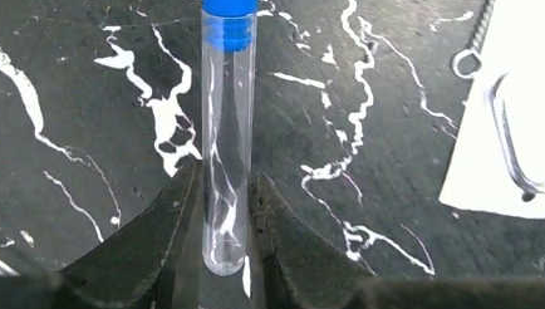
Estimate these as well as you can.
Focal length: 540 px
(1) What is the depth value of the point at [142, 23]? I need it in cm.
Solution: 17.5
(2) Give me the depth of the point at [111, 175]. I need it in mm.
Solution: 199
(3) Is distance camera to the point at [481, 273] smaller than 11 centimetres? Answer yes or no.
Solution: no
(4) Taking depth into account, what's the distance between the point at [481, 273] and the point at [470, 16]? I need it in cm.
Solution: 10.1
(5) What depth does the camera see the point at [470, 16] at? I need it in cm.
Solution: 17.6
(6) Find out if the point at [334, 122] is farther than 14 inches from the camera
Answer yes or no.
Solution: no
